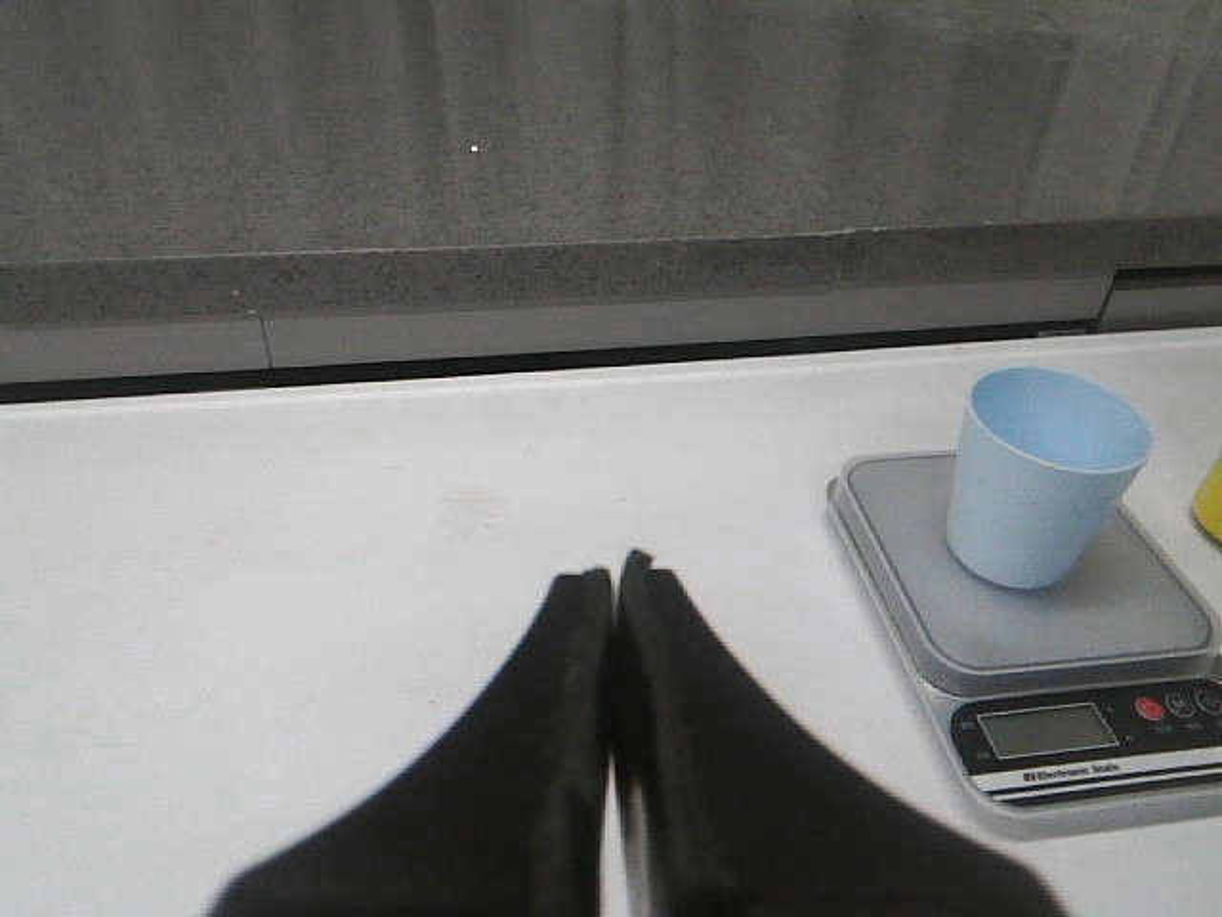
Would taping a card over the left half of the image leave the cup mostly uncovered? yes
Dragging the scale @ x=1072, y=696 to the right in the image: away from the centre or toward the centre? away from the centre
